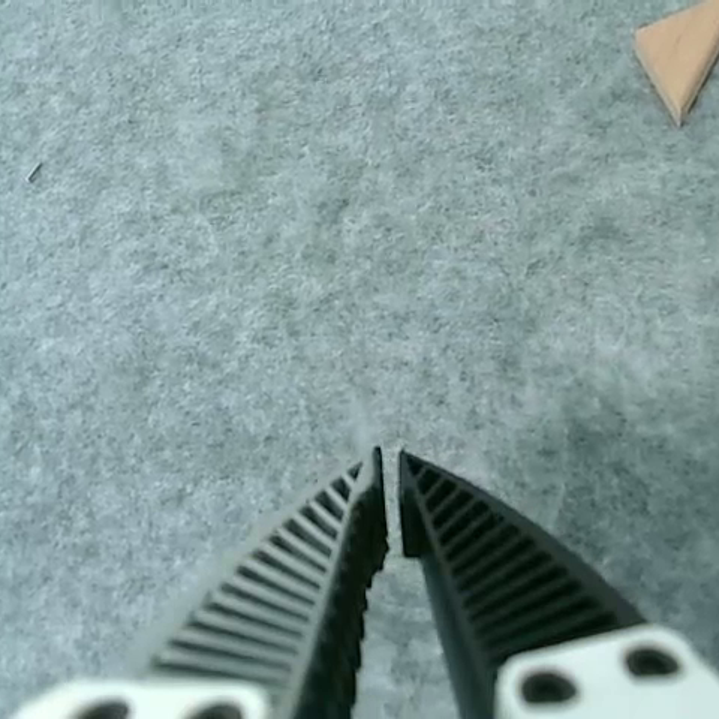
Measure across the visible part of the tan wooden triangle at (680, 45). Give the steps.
True size ≈ 2.5 cm
Edge pixels: (644, 26), (714, 64)
Size in the image = √((714 − 644)² + (64 − 26)²) = 80 px
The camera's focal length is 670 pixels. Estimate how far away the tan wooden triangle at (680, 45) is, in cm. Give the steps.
Distance from the camera = focal length × true size / size in the image = 670 × 2.5 / 80 = 20.9 cm
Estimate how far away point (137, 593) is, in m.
0.206
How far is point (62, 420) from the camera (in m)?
0.238
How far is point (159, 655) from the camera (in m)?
0.080
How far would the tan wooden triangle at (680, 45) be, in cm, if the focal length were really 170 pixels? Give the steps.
Distance from the camera = focal length × true size / size in the image = 170 × 2.5 / 80 = 5.3 cm
